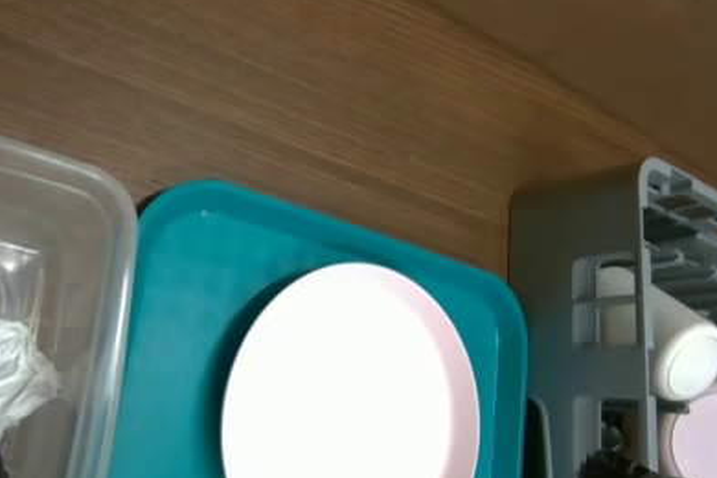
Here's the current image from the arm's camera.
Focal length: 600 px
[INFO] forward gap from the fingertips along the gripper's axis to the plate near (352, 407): 220 mm
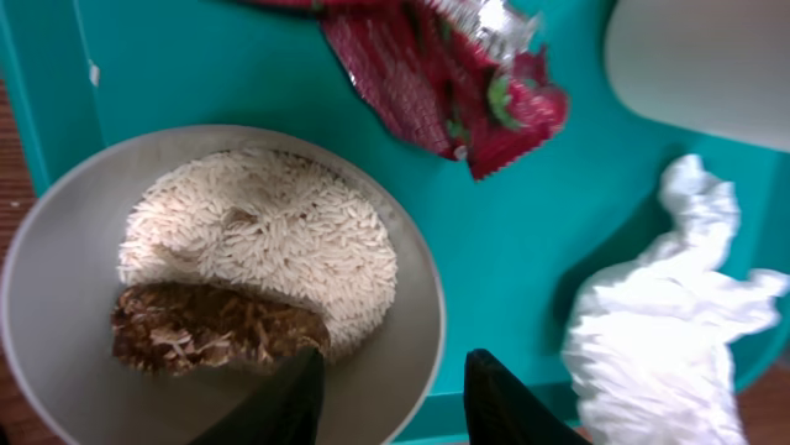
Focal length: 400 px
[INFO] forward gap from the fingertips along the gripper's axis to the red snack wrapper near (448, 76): 50 mm
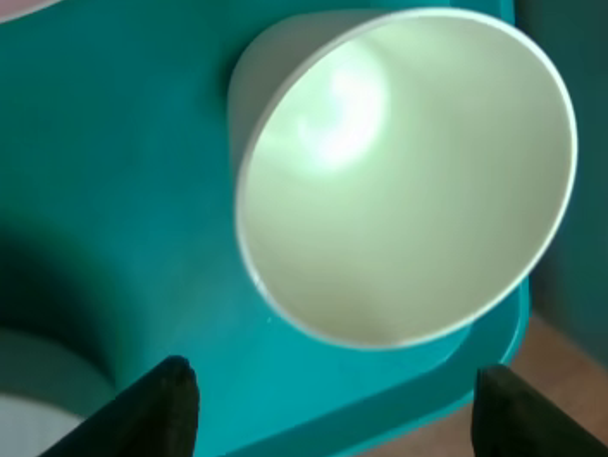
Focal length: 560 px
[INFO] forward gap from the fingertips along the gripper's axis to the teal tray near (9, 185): 84 mm
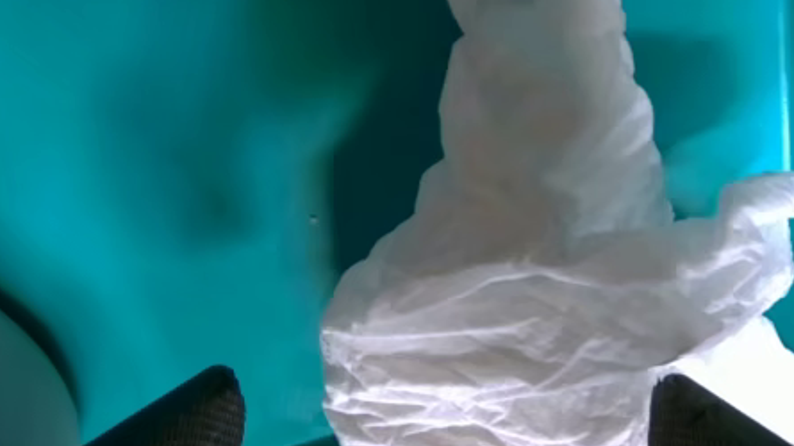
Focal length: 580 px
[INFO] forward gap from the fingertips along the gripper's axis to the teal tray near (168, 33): 23 mm
